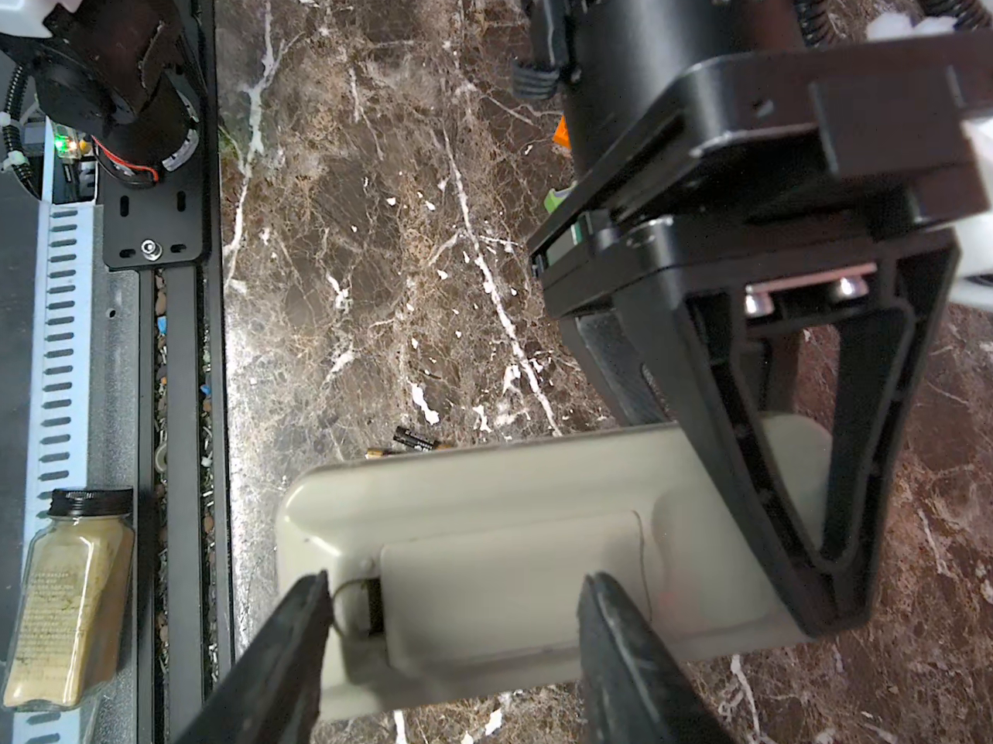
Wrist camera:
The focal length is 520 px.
### On a round trip from its current spot to the spice jar and back, does the gripper's return leg head left in the camera view?
no

### Would it be correct to say the spice jar sits farther from the lens than the remote control?
yes

### If someone slid the spice jar farther out on the gripper's same side, would it move left or right as seen by the camera?
left

### If a robot cleared objects in order of distance from the camera, nearest first, would the spice jar be cleared before the remote control?
no

